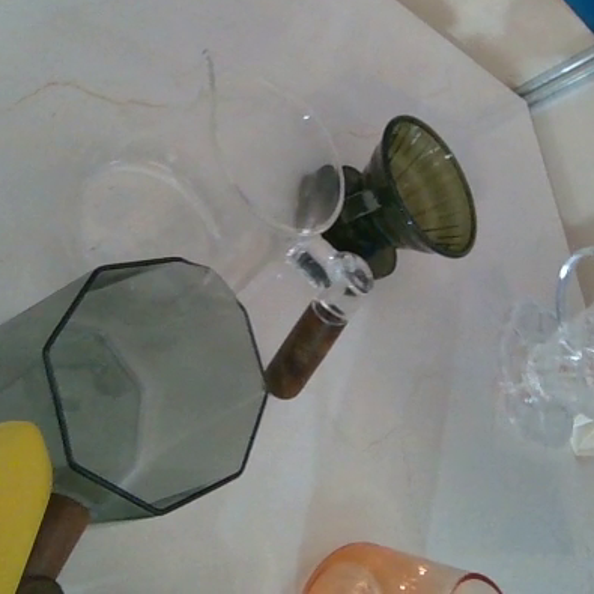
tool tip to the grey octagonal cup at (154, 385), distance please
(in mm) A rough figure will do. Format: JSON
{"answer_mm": 219}

